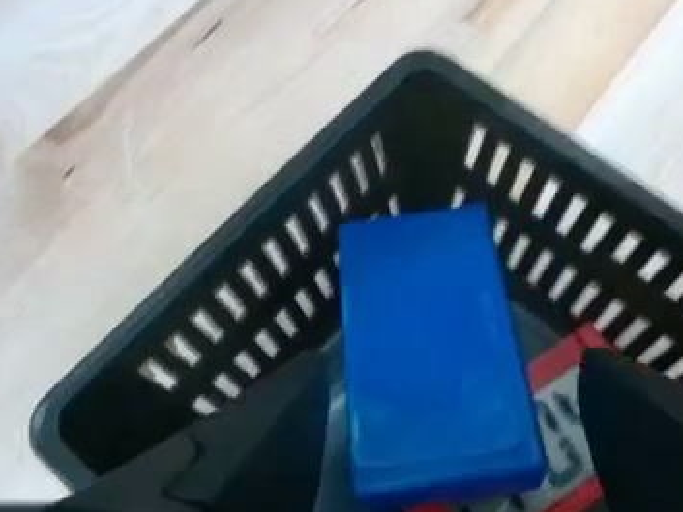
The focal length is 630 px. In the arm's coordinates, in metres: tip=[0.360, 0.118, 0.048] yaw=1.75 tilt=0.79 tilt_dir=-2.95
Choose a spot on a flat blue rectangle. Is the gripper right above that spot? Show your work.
Flat blue rectangle: pixel (430, 375)
Going straight down, the gripper lands at: (458, 394)
Error right in the picture ≈ -0.005 m
Error up in the picture ≈ 0.004 m
Picture right, in the arm's axes = (cos(yaw), sin(yaw)) = (cos(1.75), sin(1.75)) = (-0.178, 0.984)
Picture up, in the arm's axes = (-sin(yaw), cos(yaw)) = (-0.984, -0.178)
Move = error right * picture right + error up * picture up = -0.005 * (-0.178, 0.984) + 0.004 * (-0.984, -0.178) = (-0.003, -0.006) m
New position = tip + move = (0.360, 0.118) + (-0.003, -0.006) = (0.357, 0.112) m
Length of the move = sqrt((-0.003)^2 + (-0.006)^2) = 0.007 m
Lined up (within 0.02 m)? 0.007 < 0.02, so yes
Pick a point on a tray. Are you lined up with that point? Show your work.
Tray: pixel (200, 369)
Going straight down, the gripper lands at: (458, 394)
Error right in the picture ≈ -0.054 m
Error up in the picture ≈ 0.008 m
Picture right, in the arm's axes = (cos(yaw), sin(yaw)) = (cos(1.75), sin(1.75)) = (-0.178, 0.984)
Picture up, in the arm's axes = (-sin(yaw), cos(yaw)) = (-0.984, -0.178)
Move = error right * picture right + error up * picture up = -0.054 * (-0.178, 0.984) + 0.008 * (-0.984, -0.178) = (0.002, -0.055) m
New position = tip + move = (0.360, 0.118) + (0.002, -0.055) = (0.362, 0.063) m
Length of the move = sqrt(0.002^2 + (-0.055)^2) = 0.055 m
Lined up (within 0.02 m)? 0.055 >= 0.02, so no
